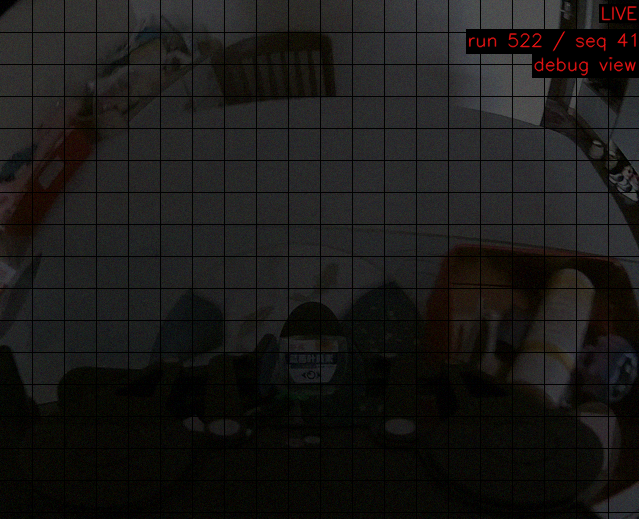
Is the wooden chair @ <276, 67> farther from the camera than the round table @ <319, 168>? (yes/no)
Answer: Yes.
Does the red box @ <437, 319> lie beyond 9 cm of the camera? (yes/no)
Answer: Yes.
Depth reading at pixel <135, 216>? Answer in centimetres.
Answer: 35.8
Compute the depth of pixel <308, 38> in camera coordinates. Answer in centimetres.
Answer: 76.1
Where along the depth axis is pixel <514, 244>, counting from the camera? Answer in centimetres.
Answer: 24.4
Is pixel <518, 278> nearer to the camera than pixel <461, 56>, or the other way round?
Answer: pixel <518, 278>
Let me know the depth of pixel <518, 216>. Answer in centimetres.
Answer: 26.1
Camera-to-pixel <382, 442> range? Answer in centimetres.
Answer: 5.3
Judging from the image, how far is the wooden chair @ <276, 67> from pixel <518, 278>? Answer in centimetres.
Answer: 107.7
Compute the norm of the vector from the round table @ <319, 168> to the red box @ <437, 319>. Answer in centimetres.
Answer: 23.5
